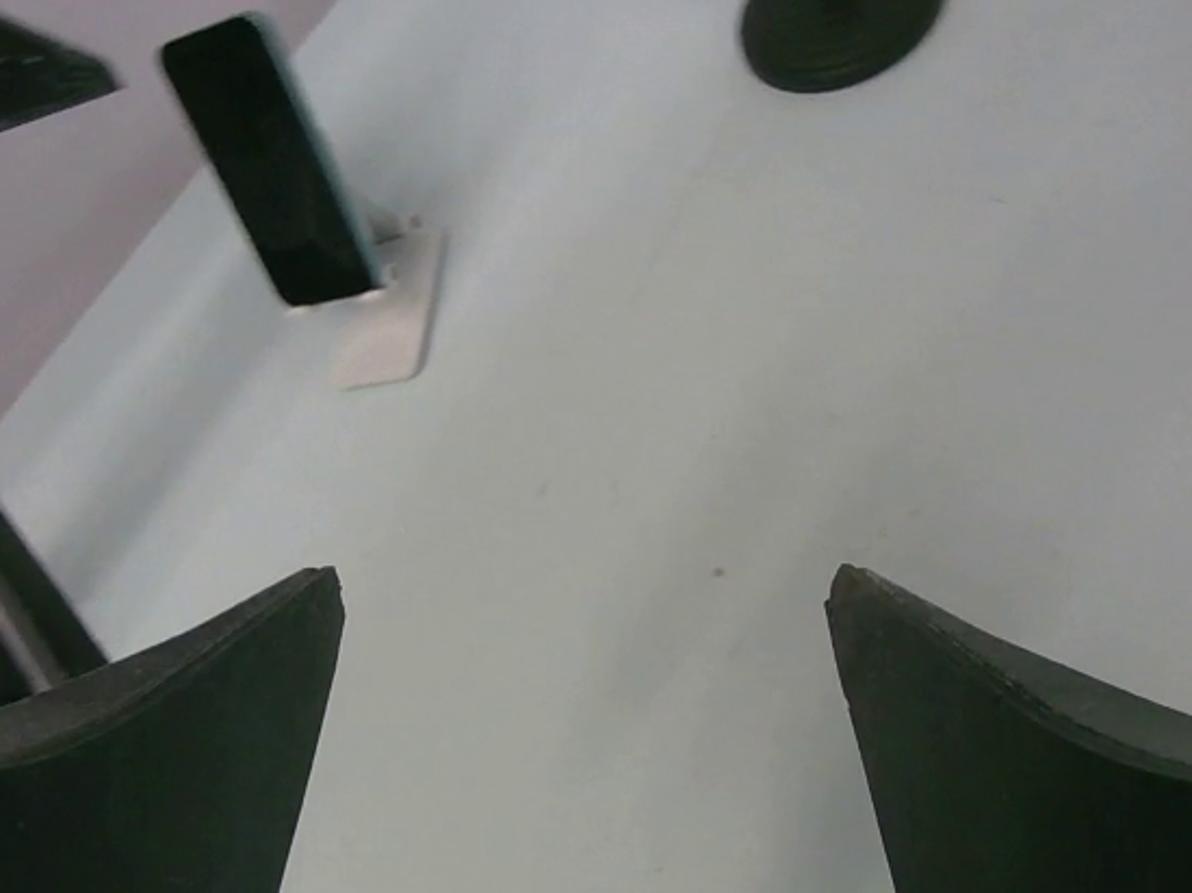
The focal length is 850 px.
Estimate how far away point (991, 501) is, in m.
0.34
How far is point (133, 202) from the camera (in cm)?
72.3
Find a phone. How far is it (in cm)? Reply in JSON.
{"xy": [230, 79], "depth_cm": 41.9}
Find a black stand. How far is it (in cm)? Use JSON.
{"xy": [828, 24], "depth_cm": 45.2}
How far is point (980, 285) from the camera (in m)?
0.38
